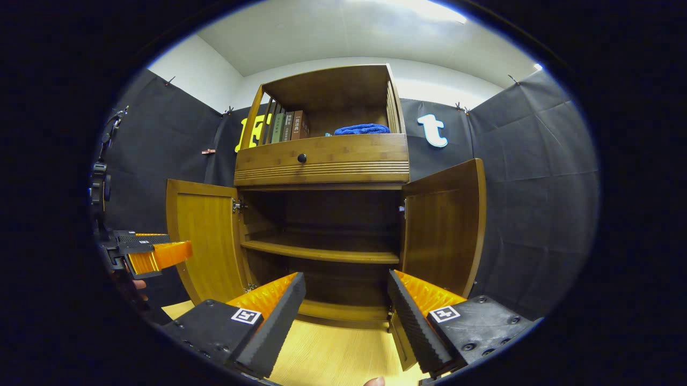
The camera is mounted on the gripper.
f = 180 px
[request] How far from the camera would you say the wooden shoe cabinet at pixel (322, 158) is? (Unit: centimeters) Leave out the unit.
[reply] 45.0
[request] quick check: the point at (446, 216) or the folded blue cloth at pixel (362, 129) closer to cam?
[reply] point at (446, 216)
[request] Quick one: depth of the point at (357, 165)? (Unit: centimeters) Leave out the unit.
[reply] 43.1
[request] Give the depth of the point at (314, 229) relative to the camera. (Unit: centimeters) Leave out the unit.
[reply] 84.6
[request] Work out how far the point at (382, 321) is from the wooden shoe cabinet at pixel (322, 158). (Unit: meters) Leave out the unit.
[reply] 0.632
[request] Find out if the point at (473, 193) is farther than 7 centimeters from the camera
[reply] Yes.
